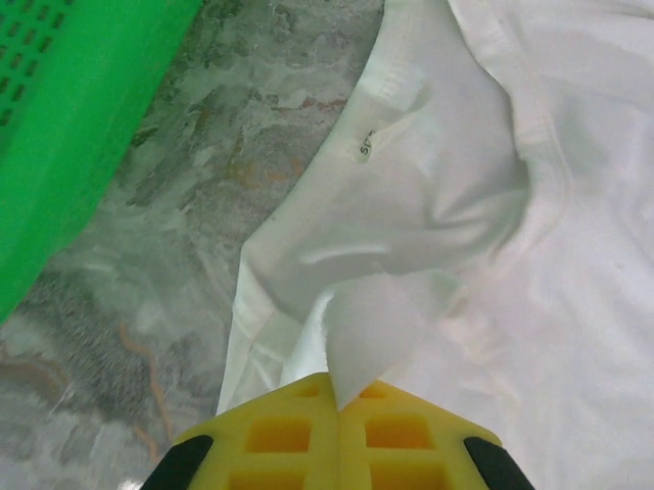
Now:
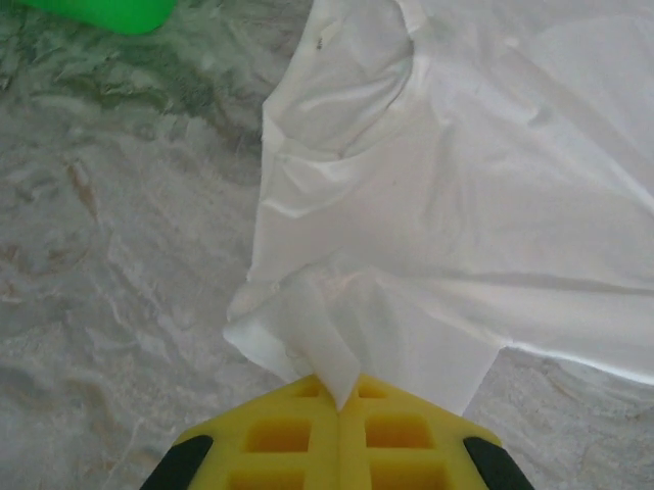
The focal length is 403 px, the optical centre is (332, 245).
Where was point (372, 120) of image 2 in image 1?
hidden
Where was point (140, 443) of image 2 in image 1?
out of view
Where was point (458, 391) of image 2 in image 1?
out of view
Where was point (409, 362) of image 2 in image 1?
out of view
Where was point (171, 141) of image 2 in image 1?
[62, 464]
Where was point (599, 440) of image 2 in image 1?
out of view
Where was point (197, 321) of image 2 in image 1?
out of view
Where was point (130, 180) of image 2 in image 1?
out of view
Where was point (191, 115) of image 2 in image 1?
[106, 418]
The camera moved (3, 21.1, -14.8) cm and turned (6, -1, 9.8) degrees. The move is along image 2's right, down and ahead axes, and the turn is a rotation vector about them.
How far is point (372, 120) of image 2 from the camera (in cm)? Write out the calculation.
Match in image 1: hidden, so can't triangulate
Depth ~ 32.3 cm
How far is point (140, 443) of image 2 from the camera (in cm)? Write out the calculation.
Match in image 1: out of view, so can't triangulate
Depth ~ 27.7 cm
